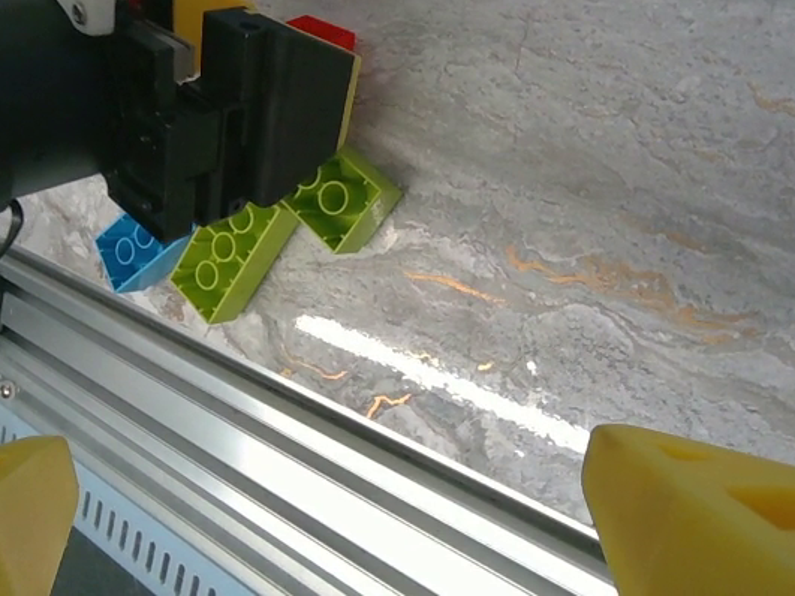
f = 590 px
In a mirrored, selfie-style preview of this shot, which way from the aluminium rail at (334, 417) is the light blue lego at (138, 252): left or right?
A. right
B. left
A
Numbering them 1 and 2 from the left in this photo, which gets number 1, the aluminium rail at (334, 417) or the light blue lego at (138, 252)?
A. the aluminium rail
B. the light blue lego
B
